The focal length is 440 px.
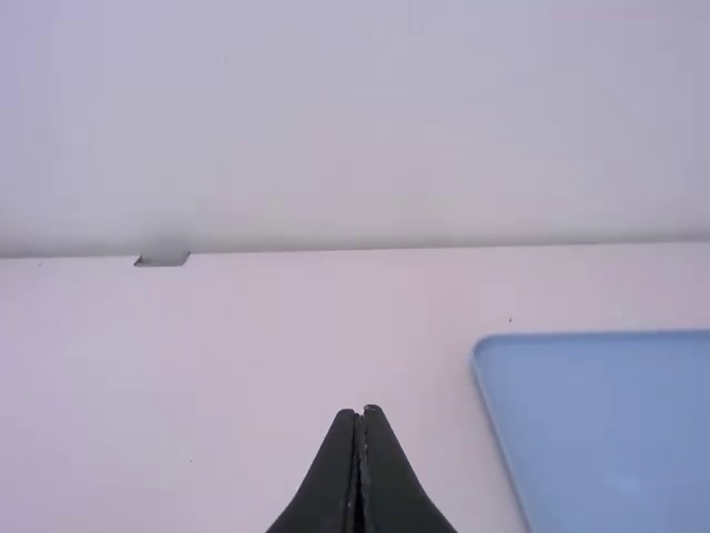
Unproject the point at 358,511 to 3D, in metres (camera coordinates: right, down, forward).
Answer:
(0.000, 0.040, 0.073)

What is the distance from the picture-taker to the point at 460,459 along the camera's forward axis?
306 millimetres

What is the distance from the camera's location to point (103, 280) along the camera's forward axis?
0.522 m

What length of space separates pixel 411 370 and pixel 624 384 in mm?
177

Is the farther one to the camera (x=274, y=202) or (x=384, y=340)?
(x=274, y=202)

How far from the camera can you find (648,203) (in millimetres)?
571

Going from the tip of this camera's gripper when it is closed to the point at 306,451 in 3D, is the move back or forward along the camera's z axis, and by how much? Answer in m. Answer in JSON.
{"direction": "forward", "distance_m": 0.218}

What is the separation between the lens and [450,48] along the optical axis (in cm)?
47.7

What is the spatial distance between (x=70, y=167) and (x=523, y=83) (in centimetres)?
55.9

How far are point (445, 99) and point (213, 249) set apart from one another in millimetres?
358

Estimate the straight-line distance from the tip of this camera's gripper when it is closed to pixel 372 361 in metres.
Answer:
0.303

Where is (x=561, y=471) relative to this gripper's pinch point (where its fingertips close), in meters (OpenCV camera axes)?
(0.139, 0.101, 0.198)

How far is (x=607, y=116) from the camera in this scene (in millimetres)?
514

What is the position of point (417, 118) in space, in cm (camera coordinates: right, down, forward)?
(7.3, -18.2, 51.6)

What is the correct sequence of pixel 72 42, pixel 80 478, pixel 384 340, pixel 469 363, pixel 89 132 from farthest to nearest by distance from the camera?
pixel 89 132 → pixel 72 42 → pixel 384 340 → pixel 469 363 → pixel 80 478

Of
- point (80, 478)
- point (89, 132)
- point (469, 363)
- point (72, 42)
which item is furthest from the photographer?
point (89, 132)

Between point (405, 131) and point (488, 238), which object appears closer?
point (405, 131)

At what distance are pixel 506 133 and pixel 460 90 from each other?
7.8cm

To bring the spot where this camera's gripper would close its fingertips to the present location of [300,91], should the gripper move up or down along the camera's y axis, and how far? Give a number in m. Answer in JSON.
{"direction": "up", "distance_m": 0.242}

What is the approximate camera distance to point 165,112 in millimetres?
511

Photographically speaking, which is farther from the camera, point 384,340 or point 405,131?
point 405,131

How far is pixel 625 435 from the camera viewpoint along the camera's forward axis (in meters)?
0.317

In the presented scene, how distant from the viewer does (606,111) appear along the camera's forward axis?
51.2 cm

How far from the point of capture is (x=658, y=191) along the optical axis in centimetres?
56.2

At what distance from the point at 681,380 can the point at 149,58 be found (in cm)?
61.5

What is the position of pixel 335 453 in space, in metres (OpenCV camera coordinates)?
(-0.003, 0.030, 0.071)

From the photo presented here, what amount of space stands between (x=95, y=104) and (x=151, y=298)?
238 mm
